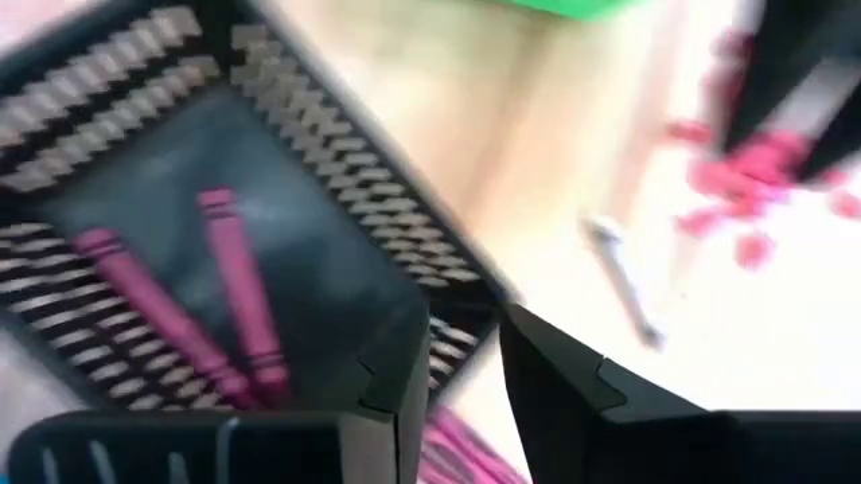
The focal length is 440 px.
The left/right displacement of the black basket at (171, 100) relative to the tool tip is 107 millimeters to the left.
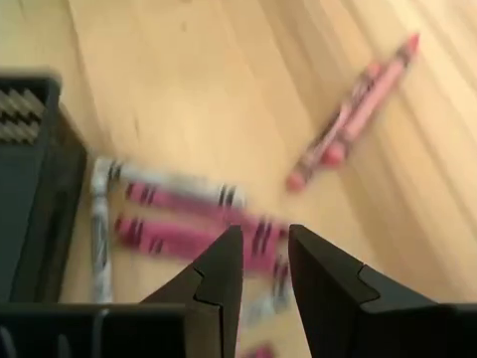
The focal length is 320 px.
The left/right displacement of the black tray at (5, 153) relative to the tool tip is 146 millimeters to the left.
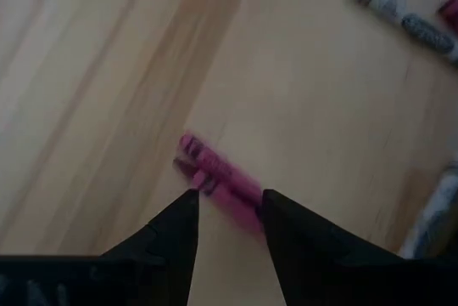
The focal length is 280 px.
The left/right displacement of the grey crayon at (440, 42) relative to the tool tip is 114 millimeters to the right.
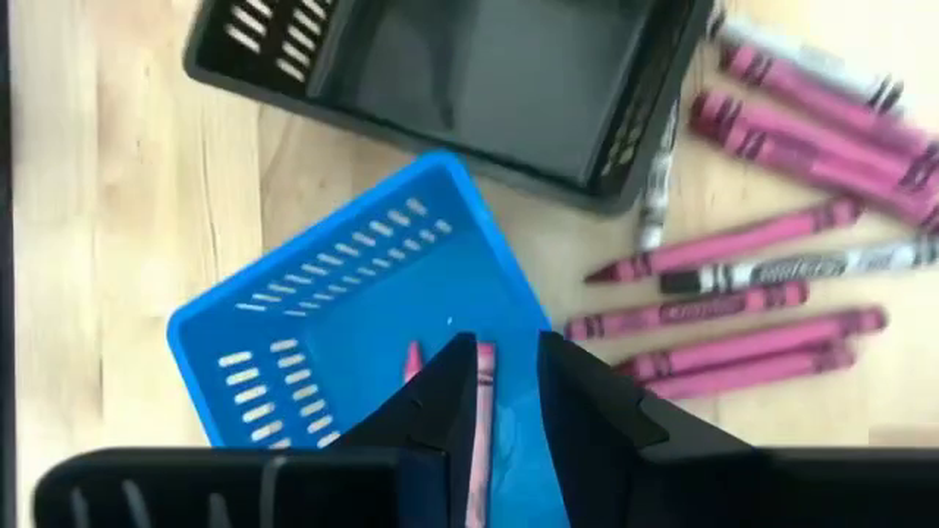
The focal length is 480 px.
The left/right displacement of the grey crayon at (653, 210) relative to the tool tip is 56 millimeters to the right.
